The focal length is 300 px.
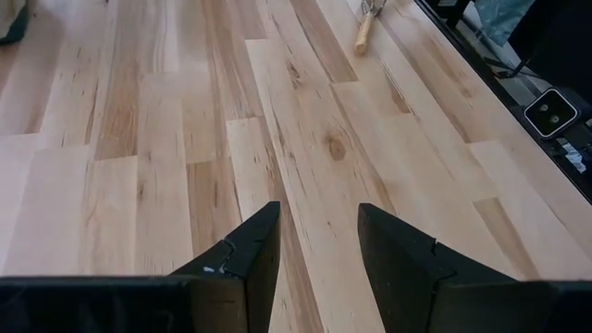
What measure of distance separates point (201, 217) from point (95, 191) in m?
0.10

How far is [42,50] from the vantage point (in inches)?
14.00

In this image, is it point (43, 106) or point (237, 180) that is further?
point (43, 106)

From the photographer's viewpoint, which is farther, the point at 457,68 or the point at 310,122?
the point at 457,68

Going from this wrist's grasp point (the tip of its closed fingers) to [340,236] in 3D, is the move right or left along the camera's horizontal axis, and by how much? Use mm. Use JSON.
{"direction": "right", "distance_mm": 28}

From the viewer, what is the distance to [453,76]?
1.382 feet

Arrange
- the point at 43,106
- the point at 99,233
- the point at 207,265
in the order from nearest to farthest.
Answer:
the point at 207,265 < the point at 99,233 < the point at 43,106

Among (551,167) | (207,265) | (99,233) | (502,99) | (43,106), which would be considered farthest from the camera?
(502,99)

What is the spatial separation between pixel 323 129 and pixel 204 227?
163 mm

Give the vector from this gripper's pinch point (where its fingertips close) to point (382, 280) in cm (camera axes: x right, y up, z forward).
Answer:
(1.4, -1.2, -2.5)

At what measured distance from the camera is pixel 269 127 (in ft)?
1.08

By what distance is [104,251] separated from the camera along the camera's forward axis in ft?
0.77

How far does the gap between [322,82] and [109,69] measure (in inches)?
10.07

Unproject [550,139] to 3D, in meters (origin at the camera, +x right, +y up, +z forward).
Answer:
(0.300, 0.035, 0.351)

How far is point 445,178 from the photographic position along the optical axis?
0.32m

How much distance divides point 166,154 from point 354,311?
22.3 cm

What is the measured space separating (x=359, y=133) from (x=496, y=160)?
0.16 metres

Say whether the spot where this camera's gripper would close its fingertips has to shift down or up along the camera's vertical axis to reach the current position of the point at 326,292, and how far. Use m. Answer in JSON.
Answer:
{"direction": "down", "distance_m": 0.079}

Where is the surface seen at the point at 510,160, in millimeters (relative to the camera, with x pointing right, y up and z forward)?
(245, 10, 342)

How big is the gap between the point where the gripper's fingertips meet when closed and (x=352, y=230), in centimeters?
16.9

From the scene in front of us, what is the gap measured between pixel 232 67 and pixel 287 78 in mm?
70

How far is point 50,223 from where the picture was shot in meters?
0.24

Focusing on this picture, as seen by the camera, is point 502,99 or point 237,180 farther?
point 502,99

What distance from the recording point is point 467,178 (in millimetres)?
320

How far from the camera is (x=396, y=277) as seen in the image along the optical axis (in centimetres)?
7.5

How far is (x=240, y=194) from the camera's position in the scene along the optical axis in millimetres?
278

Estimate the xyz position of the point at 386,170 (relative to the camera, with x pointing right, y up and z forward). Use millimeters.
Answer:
(92, -2, 313)
